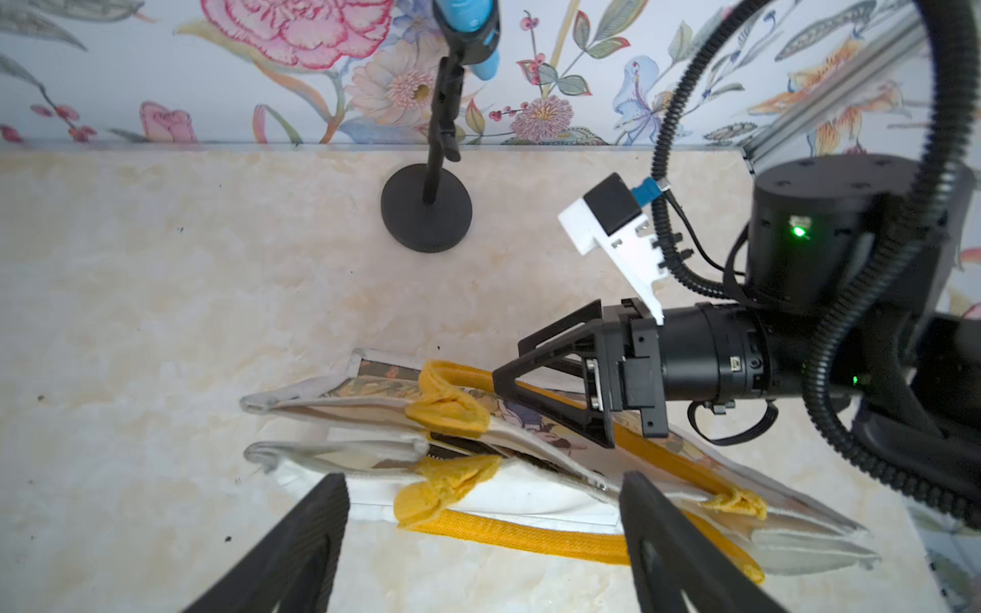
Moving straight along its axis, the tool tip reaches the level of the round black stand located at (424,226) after 13.3 in.
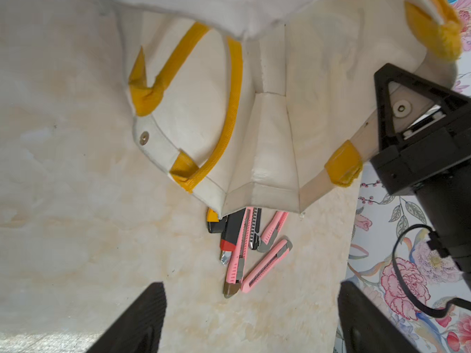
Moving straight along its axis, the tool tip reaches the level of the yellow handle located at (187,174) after 5.7 in.
